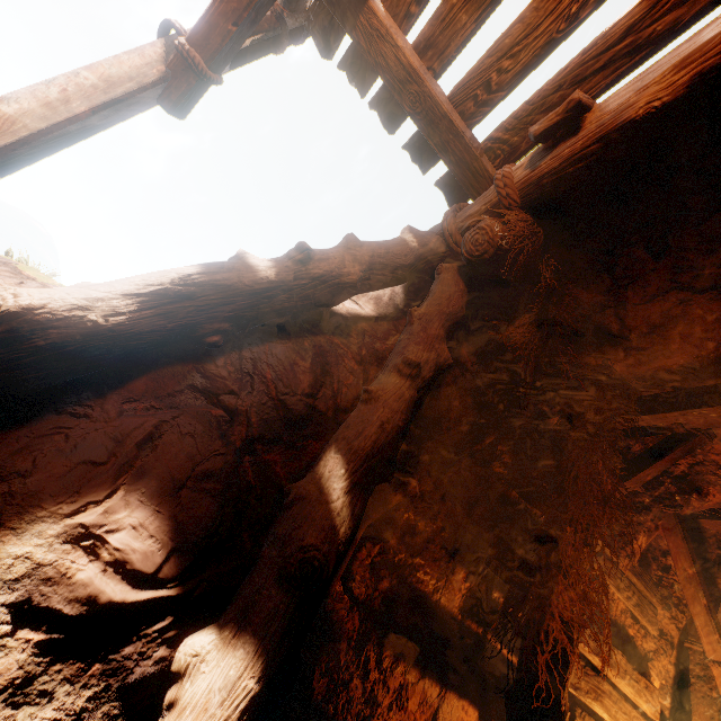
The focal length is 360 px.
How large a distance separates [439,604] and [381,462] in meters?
1.56

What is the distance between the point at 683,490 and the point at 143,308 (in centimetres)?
518

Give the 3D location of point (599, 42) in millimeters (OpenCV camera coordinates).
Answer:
(1558, -2071, 2346)

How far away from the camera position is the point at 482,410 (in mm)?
3283

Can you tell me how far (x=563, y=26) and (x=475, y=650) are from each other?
180 inches

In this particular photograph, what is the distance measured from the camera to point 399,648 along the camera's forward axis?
8.32ft

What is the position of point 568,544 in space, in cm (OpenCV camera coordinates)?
(154, 137, 267)

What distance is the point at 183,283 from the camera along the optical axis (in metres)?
1.82

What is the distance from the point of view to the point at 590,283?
312 cm

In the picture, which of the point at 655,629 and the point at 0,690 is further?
the point at 655,629

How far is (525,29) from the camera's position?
8.16 ft

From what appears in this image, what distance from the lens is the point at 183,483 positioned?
69.9 inches

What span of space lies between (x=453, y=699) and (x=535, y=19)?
4.89 metres

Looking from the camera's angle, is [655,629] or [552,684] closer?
[552,684]

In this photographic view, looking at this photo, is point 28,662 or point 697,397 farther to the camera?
point 697,397

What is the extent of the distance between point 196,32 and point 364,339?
2219 mm

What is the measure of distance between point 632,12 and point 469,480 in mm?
3407

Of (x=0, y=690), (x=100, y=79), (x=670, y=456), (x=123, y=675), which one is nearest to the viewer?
(x=0, y=690)

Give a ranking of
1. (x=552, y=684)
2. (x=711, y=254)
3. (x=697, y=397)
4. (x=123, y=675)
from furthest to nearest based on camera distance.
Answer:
1. (x=697, y=397)
2. (x=711, y=254)
3. (x=552, y=684)
4. (x=123, y=675)

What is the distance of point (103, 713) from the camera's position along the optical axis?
1378mm

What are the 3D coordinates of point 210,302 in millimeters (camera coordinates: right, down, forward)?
(-800, -309, 1917)

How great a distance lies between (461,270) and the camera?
3.22m

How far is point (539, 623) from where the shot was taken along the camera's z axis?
2.36 m
